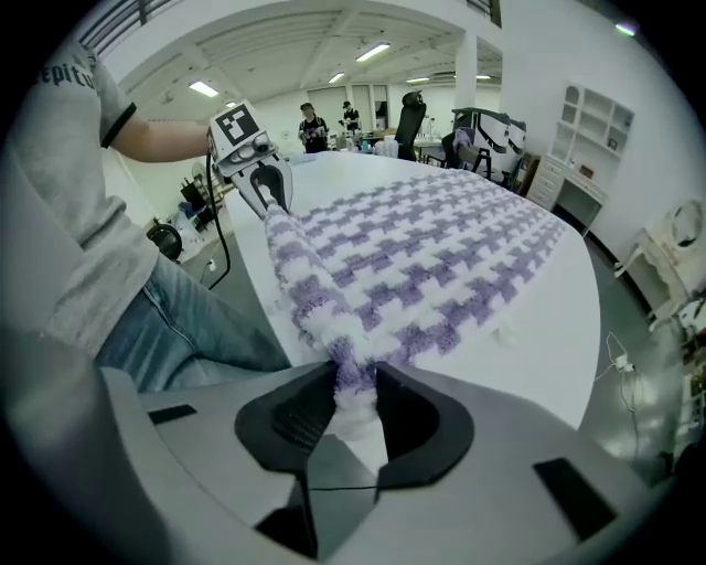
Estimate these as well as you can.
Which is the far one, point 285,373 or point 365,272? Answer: Probably point 365,272.
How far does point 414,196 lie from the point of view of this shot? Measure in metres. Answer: It's roughly 0.288 m from the lens.
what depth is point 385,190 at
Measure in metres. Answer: That's 0.323 m.
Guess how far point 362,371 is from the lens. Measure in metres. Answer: Close to 0.102 m.
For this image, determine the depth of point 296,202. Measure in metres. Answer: Looks like 0.357 m.
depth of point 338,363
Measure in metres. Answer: The camera is 0.103 m from point 338,363.
